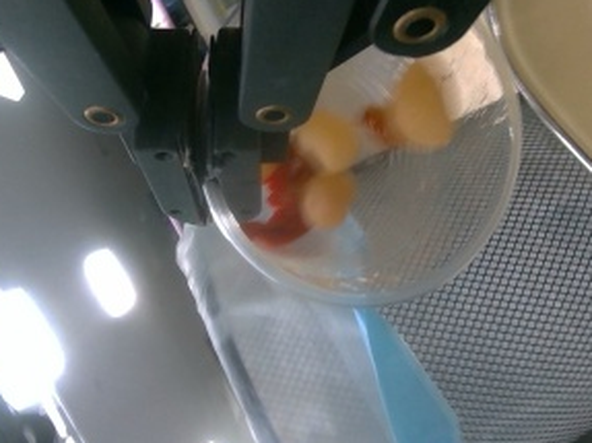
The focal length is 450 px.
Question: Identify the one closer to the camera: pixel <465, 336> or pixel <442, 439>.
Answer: Pixel <442, 439>

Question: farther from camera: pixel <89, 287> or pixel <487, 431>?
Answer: Pixel <89, 287>

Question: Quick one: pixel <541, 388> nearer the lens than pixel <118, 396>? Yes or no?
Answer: Yes

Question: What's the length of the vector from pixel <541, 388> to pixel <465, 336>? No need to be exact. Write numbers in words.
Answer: Four centimetres

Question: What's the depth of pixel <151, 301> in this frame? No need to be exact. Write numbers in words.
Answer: Three hundred twenty-one centimetres

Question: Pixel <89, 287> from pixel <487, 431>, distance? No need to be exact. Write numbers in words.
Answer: Three hundred one centimetres

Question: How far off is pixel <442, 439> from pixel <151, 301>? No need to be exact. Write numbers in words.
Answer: Three hundred twenty-eight centimetres

